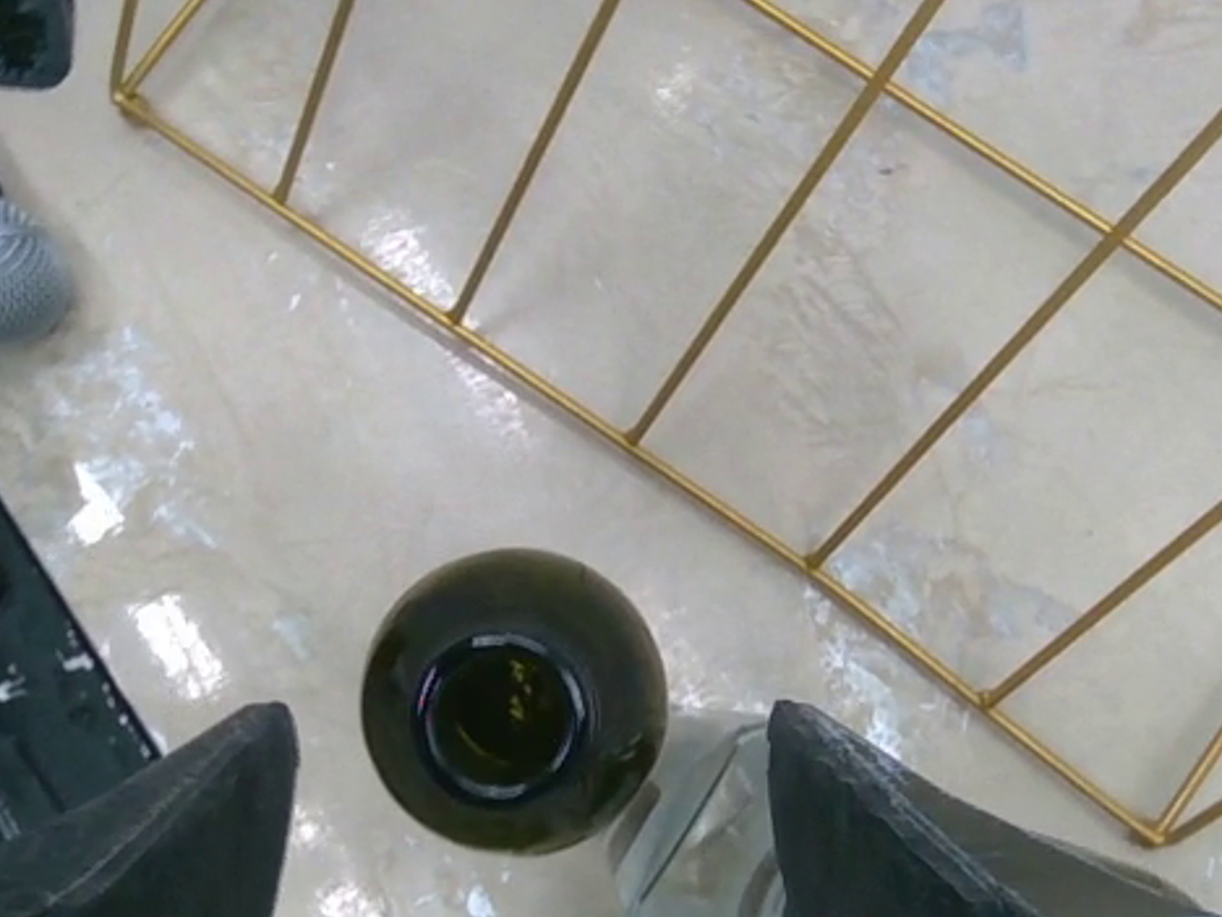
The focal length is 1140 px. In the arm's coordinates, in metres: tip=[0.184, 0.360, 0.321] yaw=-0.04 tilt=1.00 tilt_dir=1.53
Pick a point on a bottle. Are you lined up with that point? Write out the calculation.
Bottle: pixel (510, 685)
Spot straight below the gripper: (521, 792)
Error right in the image ~ -0.002 m
Error up in the image ~ 0.015 m
Image right, in the arm's axes = (cos(yaw), sin(yaw)) = (cos(-0.04), sin(-0.04)) = (0.999, -0.040)
Image up, in the arm's axes = (-sin(yaw), cos(yaw)) = (0.040, 0.999)
Move = error right * image right + error up * image up = -0.002 * (0.999, -0.040) + 0.015 * (0.040, 0.999) = (-0.001, 0.015) m
Goal = tip + move = (0.184, 0.360) + (-0.001, 0.015) = (0.183, 0.375) m
Length of the move = sqrt((-0.001)**2 + 0.015**2) = 0.015 m
Lined up (within 0.02 m)? 0.015 < 0.02, so yes
